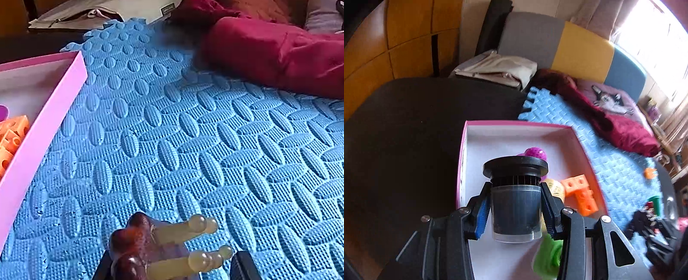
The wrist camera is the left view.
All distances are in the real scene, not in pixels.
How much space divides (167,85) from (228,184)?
12.5cm

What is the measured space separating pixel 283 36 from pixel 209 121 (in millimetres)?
120

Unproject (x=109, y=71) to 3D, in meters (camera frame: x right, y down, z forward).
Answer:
(-0.065, -0.073, 0.314)

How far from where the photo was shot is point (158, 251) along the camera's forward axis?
0.340 feet

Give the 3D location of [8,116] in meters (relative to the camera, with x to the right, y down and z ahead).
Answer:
(-0.155, -0.026, 0.267)

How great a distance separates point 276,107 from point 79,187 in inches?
6.47

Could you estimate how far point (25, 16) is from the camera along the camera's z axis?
1.11m

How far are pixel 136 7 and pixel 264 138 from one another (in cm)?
46.3

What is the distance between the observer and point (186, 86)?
275 millimetres

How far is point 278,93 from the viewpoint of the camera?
0.26 metres

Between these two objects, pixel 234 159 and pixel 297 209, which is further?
pixel 234 159

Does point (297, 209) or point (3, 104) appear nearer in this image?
point (297, 209)

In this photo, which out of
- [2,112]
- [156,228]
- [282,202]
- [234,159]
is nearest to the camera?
[156,228]

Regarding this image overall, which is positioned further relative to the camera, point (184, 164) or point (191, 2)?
point (191, 2)

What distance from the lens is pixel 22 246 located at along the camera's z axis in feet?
0.53

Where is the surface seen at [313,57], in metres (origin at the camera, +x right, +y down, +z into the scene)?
(0.124, -0.075, 0.248)

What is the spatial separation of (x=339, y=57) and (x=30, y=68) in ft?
0.98

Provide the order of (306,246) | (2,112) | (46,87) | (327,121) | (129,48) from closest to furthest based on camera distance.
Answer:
1. (306,246)
2. (327,121)
3. (2,112)
4. (46,87)
5. (129,48)

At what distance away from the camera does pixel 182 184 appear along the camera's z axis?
18.9 cm

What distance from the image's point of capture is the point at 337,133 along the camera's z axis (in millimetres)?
216

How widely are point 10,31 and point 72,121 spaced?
108.0 cm

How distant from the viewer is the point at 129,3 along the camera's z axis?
0.57 meters

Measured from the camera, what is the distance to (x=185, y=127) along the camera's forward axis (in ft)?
0.76
